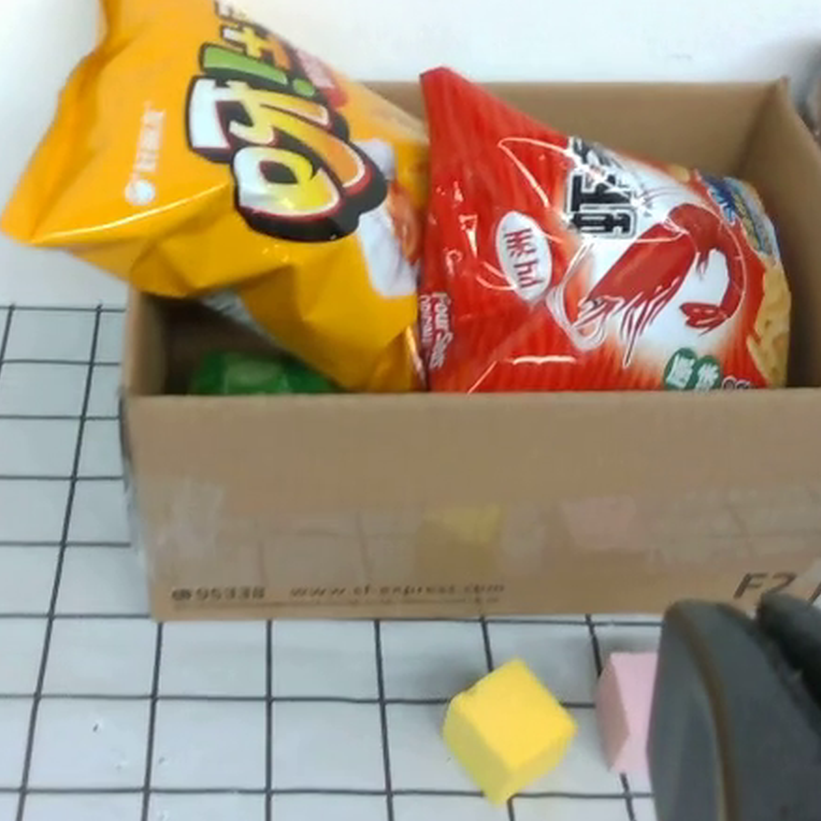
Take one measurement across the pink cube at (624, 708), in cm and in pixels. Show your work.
Actual span ≈ 4.8 cm
Edges: (619, 773), (629, 653)
Apparent span = √((629 − 619)² + (773 − 653)²) = 120 px
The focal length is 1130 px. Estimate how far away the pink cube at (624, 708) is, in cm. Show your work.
Depth = focal length × actual span ÷ apparent span = 1130 × 4.8 ÷ 120 = 45.2 cm
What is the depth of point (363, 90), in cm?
50.1
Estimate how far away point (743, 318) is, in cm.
47.0
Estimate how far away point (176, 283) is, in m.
0.438
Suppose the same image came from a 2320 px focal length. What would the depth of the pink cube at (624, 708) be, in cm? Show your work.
Depth = focal length × actual span ÷ apparent span = 2320 × 4.8 ÷ 120 = 92.8 cm
